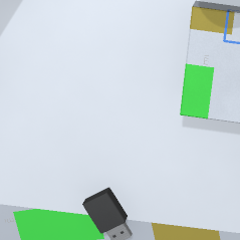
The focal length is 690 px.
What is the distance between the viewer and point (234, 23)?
0.371 metres

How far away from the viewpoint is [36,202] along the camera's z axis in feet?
1.501

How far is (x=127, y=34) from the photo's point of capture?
1.341ft

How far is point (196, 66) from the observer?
0.383 m

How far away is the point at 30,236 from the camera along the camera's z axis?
46.7 centimetres
